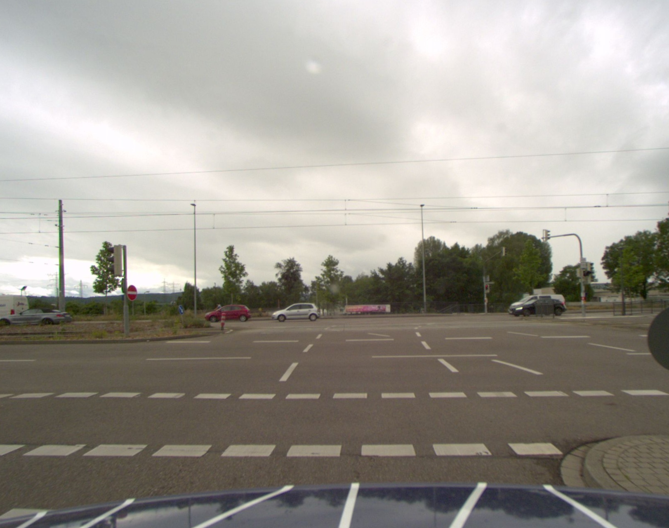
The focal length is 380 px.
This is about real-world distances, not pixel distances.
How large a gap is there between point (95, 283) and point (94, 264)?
1895 mm

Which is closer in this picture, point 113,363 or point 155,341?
point 113,363

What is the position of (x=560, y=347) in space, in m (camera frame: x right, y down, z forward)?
(6.70, 2.47, 10.50)

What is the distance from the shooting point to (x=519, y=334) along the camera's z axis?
13.9 metres

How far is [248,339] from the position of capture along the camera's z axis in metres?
14.5

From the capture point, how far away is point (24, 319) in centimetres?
2770

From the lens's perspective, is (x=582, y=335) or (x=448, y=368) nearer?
(x=448, y=368)

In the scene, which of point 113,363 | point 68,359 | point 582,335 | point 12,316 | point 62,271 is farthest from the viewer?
point 62,271

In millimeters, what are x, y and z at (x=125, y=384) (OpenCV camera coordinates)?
(-4004, 2351, 7325)

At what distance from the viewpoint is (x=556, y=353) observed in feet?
30.8

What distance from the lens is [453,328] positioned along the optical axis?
17.6 metres

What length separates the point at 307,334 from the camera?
624 inches

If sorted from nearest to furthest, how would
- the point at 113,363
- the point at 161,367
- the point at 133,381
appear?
the point at 133,381 → the point at 161,367 → the point at 113,363

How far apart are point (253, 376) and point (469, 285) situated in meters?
66.6

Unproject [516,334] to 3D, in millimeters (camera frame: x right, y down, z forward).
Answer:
(7232, 2776, 14246)

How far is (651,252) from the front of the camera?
2335 inches

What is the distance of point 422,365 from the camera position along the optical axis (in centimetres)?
850

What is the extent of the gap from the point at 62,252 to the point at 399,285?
47.7 m

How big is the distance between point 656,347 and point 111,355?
12599 millimetres

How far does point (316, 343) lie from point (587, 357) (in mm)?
7874

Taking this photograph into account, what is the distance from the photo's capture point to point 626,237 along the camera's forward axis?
67445 millimetres

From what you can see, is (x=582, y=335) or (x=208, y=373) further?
(x=582, y=335)

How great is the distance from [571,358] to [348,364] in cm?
554
